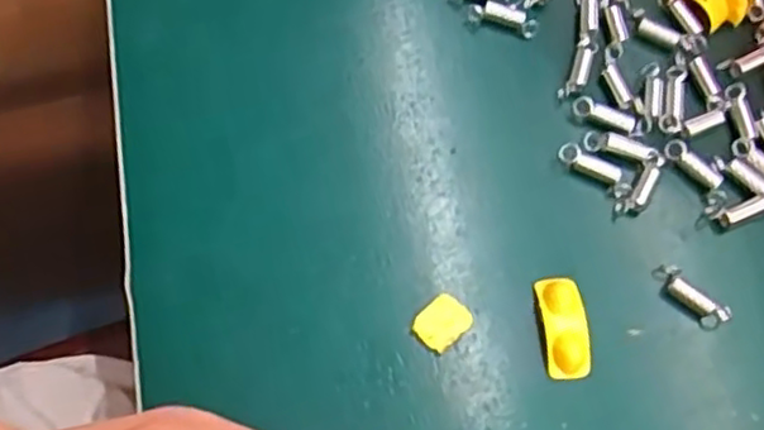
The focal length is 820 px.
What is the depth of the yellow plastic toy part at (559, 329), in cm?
26.7
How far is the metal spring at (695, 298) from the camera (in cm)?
27.5
